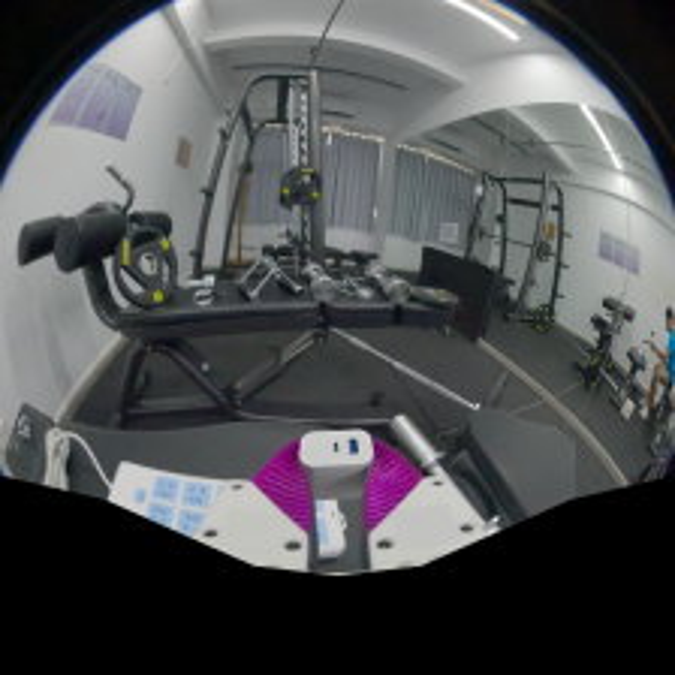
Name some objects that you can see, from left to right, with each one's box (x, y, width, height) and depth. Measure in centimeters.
white blue printed box: [108, 461, 118, 75], 21.5 cm
black weight plate: [115, 229, 63, 78], 50.5 cm
gray curtain: [244, 130, 136, 102], 369.5 cm
black weight plate: [280, 166, 42, 42], 168.2 cm
silver dumbbell: [301, 262, 40, 39], 75.3 cm
silver dumbbell: [365, 262, 45, 42], 79.6 cm
gray curtain: [389, 148, 87, 99], 411.7 cm
black weight plate: [533, 304, 21, 30], 273.0 cm
black weight plate: [536, 241, 15, 21], 254.5 cm

